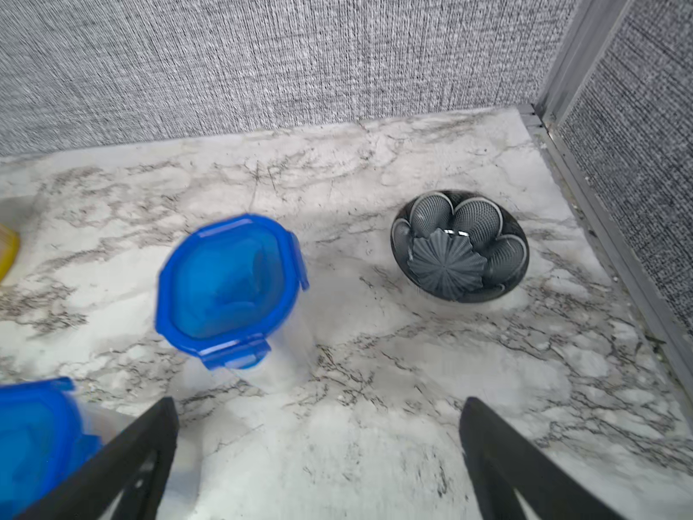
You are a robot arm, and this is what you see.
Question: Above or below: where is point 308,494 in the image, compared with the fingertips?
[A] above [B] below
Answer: B

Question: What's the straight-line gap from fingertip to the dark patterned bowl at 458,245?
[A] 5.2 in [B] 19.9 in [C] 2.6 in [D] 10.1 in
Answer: D

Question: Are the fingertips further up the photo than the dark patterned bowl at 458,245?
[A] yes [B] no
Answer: B

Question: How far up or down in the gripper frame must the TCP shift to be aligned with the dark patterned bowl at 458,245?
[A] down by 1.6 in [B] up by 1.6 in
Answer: A

